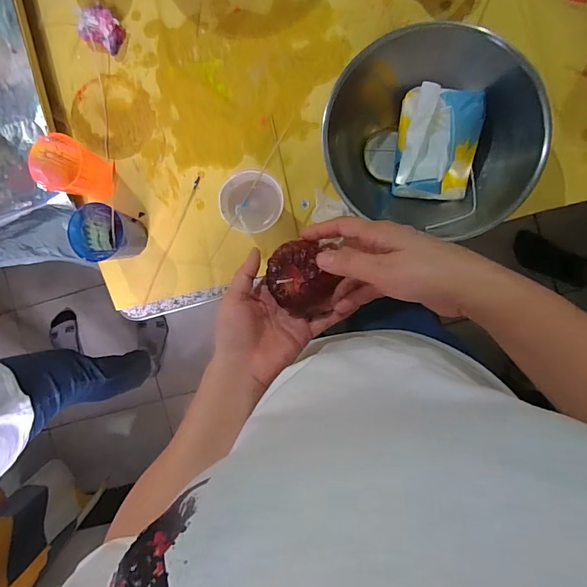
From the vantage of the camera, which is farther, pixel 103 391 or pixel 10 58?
pixel 103 391

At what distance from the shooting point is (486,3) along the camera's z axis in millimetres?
518

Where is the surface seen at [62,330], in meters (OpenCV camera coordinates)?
(-0.730, 0.117, 1.259)

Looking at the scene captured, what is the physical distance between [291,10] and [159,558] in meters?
0.604

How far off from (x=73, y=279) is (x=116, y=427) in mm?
522

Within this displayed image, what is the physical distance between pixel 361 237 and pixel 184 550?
0.245 metres

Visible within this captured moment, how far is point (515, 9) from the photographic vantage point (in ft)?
1.698

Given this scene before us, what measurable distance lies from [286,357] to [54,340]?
44.94 inches

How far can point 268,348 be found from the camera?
39.2cm

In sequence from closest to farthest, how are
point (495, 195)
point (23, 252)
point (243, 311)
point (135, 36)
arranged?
point (243, 311) < point (495, 195) < point (135, 36) < point (23, 252)

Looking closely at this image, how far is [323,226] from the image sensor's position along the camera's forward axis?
37.0 centimetres

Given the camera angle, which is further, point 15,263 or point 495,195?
point 15,263

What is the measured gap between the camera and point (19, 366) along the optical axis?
780 millimetres

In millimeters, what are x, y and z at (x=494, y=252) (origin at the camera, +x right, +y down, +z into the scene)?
(518, -109, 1117)

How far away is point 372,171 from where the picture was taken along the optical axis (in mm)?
542

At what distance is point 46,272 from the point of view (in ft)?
4.041

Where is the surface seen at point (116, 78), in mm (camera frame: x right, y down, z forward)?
(-248, -301, 549)

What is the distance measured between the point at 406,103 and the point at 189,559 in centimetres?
49.4

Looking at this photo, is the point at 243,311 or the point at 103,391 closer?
the point at 243,311

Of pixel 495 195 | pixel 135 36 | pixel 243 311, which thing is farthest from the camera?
pixel 135 36

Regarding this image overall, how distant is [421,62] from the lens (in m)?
0.520

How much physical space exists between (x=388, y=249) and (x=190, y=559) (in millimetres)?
234

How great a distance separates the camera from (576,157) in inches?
21.17
